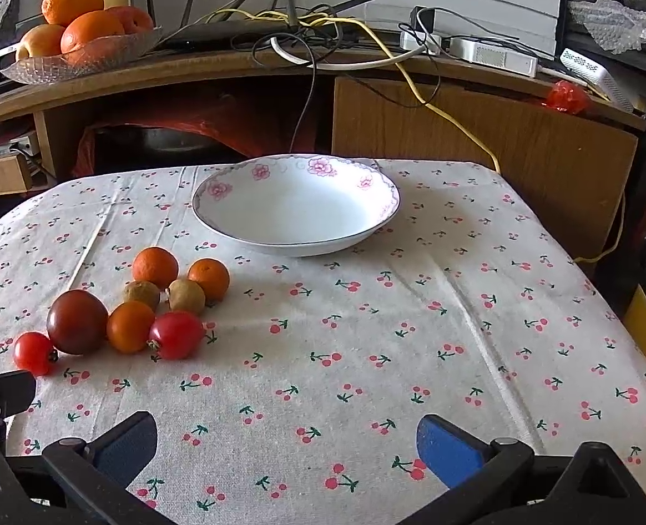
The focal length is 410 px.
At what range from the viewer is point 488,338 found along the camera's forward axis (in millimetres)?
259

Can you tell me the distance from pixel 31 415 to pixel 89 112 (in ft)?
1.69

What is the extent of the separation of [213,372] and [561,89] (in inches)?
19.52

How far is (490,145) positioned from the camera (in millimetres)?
478

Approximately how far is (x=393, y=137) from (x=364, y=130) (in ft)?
0.12

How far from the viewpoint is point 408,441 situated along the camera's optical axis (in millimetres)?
197

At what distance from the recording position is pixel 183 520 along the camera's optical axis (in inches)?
6.00

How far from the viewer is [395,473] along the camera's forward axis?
18.0cm

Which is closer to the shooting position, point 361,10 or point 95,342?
point 95,342

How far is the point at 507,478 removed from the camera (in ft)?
0.23

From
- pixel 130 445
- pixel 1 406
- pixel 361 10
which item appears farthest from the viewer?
pixel 361 10

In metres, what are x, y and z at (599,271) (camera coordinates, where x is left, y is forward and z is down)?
(-0.459, 0.572, -0.001)

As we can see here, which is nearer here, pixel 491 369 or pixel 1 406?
pixel 1 406

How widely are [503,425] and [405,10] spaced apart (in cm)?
73.8

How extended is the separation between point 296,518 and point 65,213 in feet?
1.31

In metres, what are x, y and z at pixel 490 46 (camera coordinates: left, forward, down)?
(-0.246, 0.508, -0.320)

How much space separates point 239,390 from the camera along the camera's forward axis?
222 mm

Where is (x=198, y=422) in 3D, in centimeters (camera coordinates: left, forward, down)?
(6.6, 20.2, 8.5)

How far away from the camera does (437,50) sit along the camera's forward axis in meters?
0.54

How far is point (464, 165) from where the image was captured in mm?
486

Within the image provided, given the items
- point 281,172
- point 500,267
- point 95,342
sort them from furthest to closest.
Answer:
point 281,172 → point 500,267 → point 95,342

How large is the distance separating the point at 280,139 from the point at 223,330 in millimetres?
422

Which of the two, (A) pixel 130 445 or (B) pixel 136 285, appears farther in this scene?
(B) pixel 136 285
